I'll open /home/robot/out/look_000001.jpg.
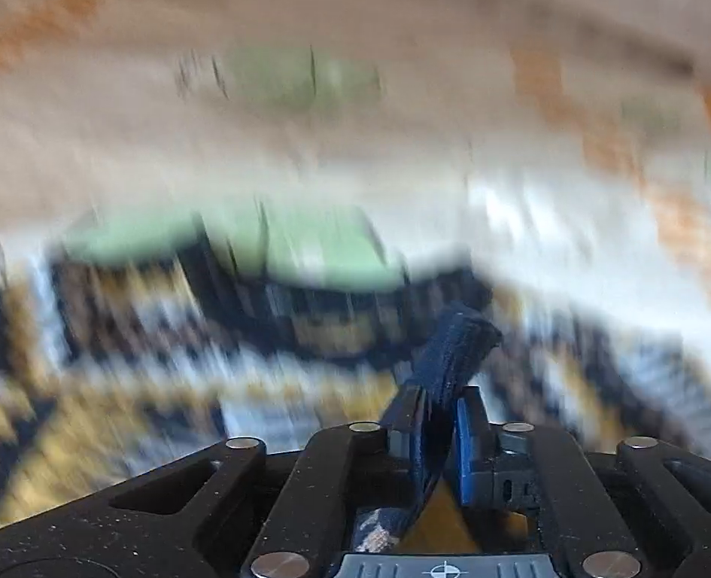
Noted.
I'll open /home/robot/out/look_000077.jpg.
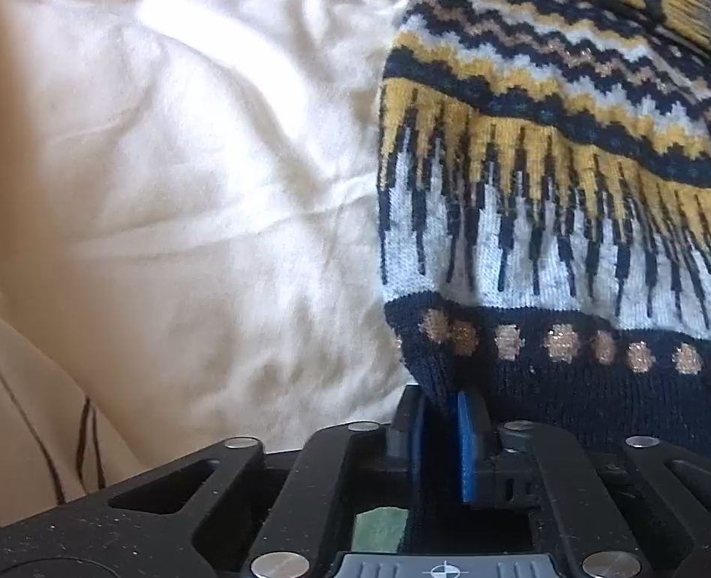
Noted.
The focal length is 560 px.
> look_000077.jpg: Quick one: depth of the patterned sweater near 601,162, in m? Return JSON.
{"value_m": 0.203}
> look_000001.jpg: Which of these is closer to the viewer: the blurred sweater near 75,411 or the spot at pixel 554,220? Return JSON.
{"value": "blurred sweater near 75,411"}
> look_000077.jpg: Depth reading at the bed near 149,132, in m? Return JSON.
{"value_m": 0.175}
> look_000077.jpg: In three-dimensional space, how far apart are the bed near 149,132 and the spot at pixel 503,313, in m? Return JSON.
{"value_m": 0.129}
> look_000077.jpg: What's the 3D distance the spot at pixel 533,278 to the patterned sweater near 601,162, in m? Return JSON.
{"value_m": 0.074}
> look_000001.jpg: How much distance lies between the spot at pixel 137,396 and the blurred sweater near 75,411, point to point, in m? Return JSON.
{"value_m": 0.031}
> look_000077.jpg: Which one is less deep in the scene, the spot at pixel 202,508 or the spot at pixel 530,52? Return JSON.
{"value": "spot at pixel 202,508"}
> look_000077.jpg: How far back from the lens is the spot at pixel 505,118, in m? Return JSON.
{"value_m": 0.205}
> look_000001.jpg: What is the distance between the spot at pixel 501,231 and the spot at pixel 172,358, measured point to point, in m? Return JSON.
{"value_m": 0.282}
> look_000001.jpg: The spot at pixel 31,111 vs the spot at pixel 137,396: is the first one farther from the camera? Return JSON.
{"value": true}
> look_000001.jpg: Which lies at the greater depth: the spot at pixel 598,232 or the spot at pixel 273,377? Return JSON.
{"value": "spot at pixel 598,232"}
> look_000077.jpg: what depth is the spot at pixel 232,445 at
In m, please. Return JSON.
{"value_m": 0.097}
